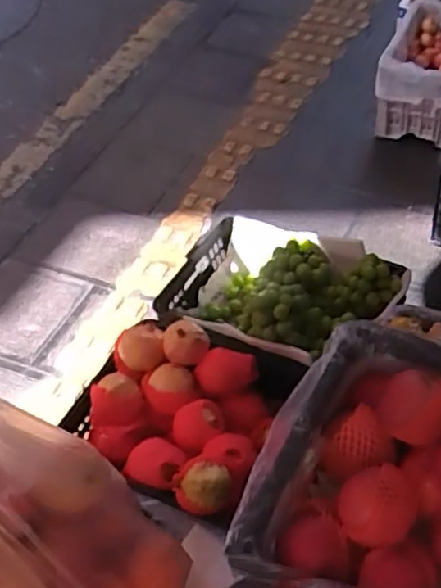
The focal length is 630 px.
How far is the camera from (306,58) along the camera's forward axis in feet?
7.91

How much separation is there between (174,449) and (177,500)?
11.6 cm

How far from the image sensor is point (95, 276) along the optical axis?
1.92 metres

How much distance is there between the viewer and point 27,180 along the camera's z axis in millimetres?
2461

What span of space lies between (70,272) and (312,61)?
3.849ft

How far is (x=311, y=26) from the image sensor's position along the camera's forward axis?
260.4 centimetres

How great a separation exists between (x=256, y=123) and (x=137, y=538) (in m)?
1.85

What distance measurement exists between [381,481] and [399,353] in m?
0.17

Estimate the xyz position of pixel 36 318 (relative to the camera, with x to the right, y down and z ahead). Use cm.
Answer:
(-49.4, 7.9, 183.3)

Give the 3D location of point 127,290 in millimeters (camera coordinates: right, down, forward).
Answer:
(-252, 1, 1852)

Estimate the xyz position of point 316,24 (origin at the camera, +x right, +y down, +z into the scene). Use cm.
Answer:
(39.3, -103.8, 262.6)

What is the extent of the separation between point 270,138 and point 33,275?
0.88 m

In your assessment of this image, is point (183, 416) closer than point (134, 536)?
No

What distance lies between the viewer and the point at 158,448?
1130 millimetres

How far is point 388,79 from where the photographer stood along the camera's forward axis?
1.93 m

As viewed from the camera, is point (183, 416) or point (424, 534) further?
point (183, 416)

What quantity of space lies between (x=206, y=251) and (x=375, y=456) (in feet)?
2.94

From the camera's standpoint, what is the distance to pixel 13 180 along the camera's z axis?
248.9 cm

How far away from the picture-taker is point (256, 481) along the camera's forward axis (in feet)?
2.20

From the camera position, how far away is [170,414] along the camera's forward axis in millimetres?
1214
